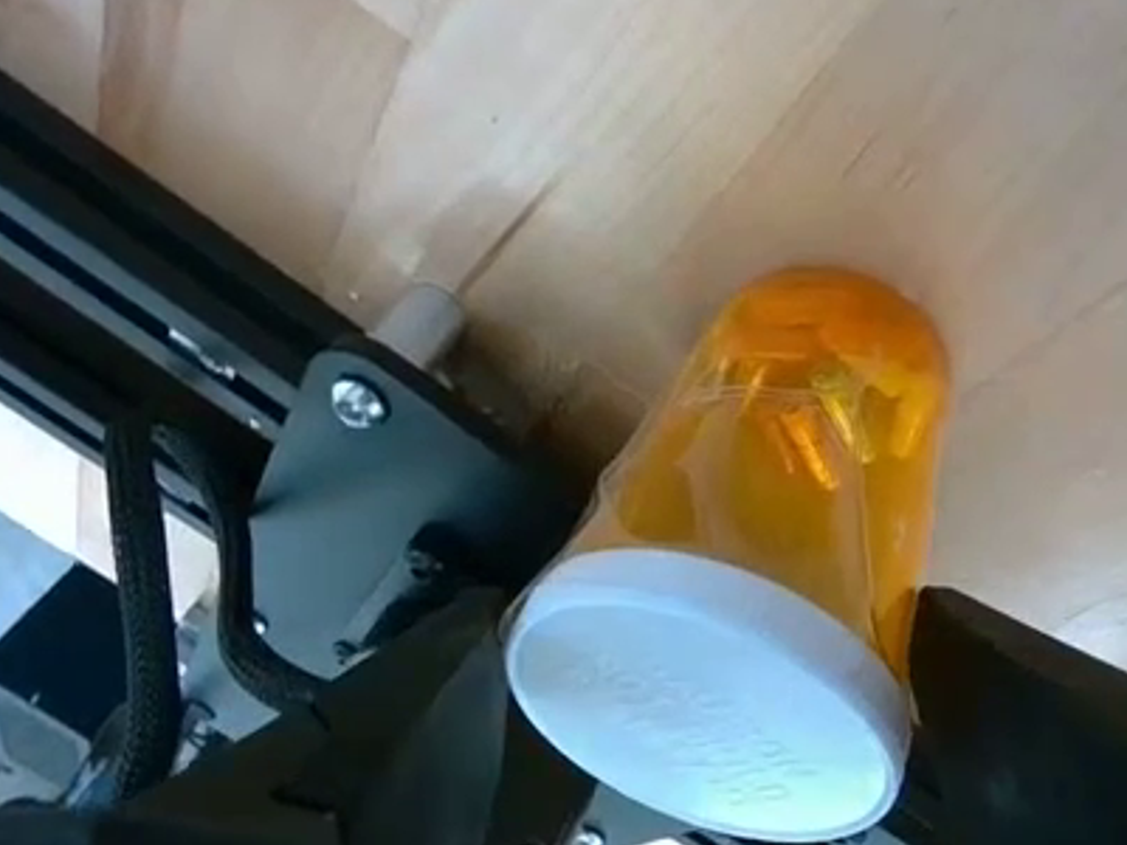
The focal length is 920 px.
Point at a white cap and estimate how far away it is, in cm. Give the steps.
Position in the image: (714, 697)
Opposite edges: (516, 613), (901, 773)
Span in the image = √((901 - 516)² + (773 - 613)²) = 417 px
True span ≈ 4.2 cm
Depth = focal length × true span / span in the image = 920 × 4.2 / 417 = 9.3 cm
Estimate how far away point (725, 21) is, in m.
0.111
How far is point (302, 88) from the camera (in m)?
0.142
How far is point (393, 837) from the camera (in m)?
0.068
